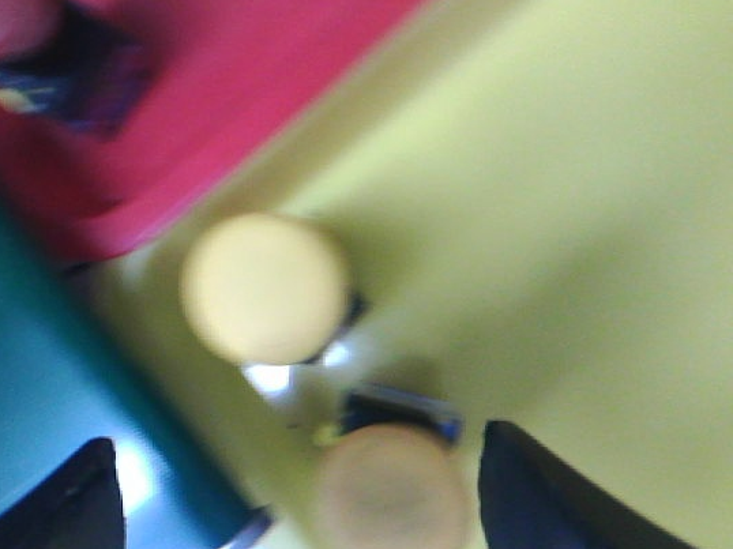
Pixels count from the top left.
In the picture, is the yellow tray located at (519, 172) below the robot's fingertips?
No

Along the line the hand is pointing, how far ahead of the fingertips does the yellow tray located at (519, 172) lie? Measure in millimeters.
131 mm

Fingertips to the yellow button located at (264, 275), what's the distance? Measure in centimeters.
6.1 cm

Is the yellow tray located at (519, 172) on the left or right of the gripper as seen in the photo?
Right

